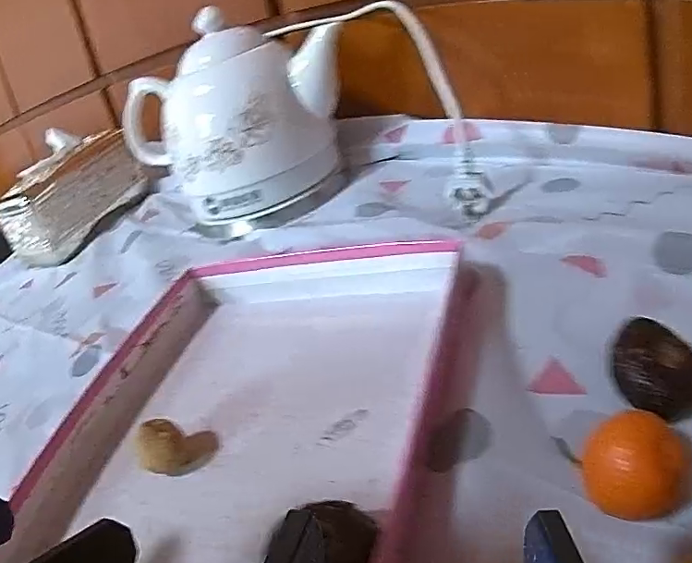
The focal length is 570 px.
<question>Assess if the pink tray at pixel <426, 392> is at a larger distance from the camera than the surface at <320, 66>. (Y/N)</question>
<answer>N</answer>
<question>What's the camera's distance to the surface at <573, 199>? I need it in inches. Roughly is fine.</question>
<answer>15 inches</answer>
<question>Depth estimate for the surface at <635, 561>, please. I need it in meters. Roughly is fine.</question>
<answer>0.16 meters</answer>
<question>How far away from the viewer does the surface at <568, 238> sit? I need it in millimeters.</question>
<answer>336 millimeters</answer>
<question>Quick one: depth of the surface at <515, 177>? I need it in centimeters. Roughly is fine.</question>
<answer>45 centimeters</answer>
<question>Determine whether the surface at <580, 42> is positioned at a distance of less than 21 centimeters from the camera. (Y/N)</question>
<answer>N</answer>
